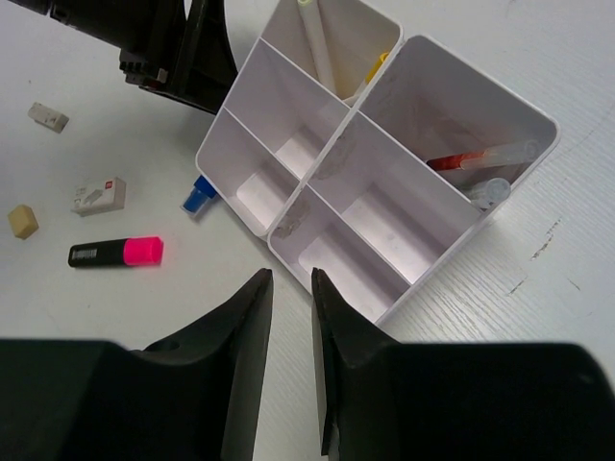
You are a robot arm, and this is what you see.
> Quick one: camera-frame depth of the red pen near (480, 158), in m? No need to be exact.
Roughly 0.21 m.
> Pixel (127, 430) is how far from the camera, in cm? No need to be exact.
Roughly 4 cm from the viewpoint.
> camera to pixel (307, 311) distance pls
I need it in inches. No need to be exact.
Around 12 in.
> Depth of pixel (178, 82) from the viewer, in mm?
273 mm.
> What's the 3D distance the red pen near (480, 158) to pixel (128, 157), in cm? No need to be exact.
Around 36 cm, point to point.
